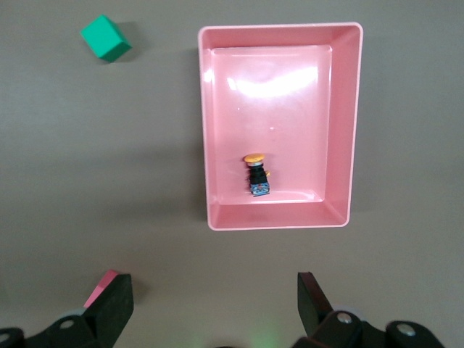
Input: How far are the tips of the gripper jaws from the shallow pink plastic tray at x=279, y=83?
Output: Something like 43.2 cm.
